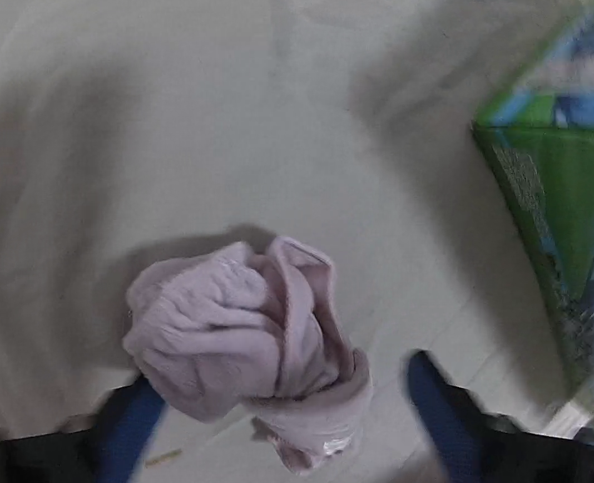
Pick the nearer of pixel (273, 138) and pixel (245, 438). pixel (273, 138)
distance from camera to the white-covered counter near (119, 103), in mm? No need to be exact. 94 millimetres
